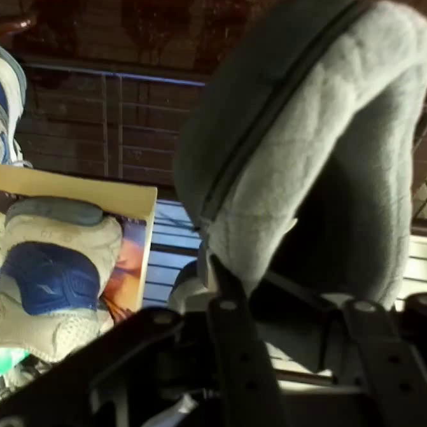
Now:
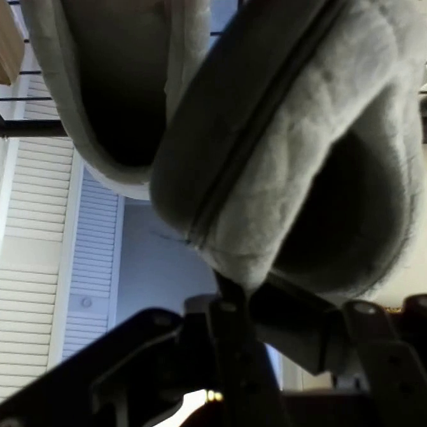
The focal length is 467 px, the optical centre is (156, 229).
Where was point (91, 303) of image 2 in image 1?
out of view
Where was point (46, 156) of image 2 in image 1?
hidden
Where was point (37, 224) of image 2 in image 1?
hidden
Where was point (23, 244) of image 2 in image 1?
out of view
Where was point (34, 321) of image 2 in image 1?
out of view
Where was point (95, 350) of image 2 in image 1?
on the gripper
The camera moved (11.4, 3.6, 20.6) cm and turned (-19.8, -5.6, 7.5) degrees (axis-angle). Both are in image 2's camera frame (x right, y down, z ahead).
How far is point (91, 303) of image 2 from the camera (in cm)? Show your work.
Match in image 1: out of view, so can't triangulate
Depth ≈ 277.6 cm
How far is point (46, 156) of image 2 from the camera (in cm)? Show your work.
Match in image 1: hidden, so can't triangulate
Depth ≈ 177.8 cm
